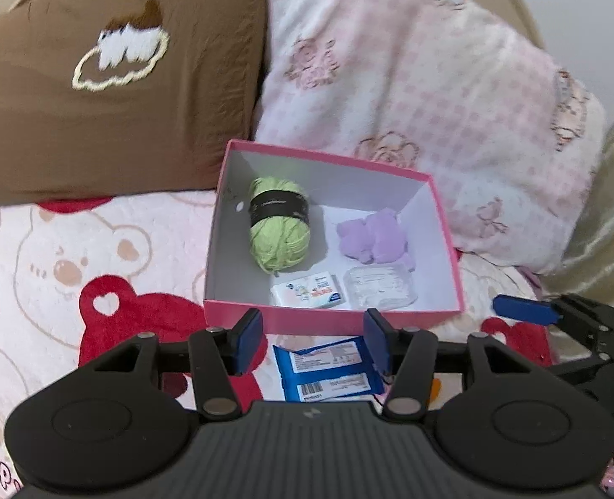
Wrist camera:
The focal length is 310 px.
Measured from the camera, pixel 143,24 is 27.8 cm away.
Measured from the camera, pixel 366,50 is 32.0 cm away.
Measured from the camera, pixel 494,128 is 37.3 cm away.
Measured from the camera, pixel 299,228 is 36.6 cm away.
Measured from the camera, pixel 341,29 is 30.4 cm away.
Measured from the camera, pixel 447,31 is 29.8 cm away.
